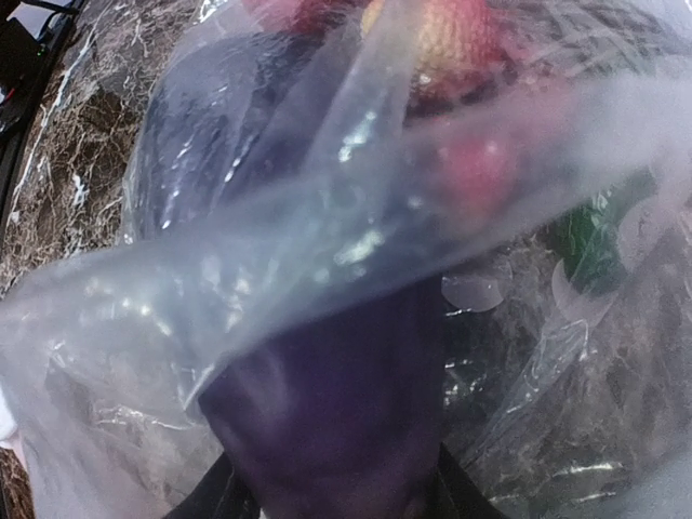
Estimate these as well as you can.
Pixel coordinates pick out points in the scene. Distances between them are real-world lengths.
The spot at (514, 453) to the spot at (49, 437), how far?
The 3D distance between the spot at (514, 453) and the spot at (49, 437) comes to 19.6 cm.
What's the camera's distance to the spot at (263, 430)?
The range from the camera to the spot at (263, 430) is 7.0 cm.
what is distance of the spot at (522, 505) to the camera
Looking through the camera, the spot at (522, 505) is about 8.7 cm away.
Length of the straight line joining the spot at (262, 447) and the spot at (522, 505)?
As the crow flies, the spot at (262, 447) to the spot at (522, 505) is 8.4 cm.
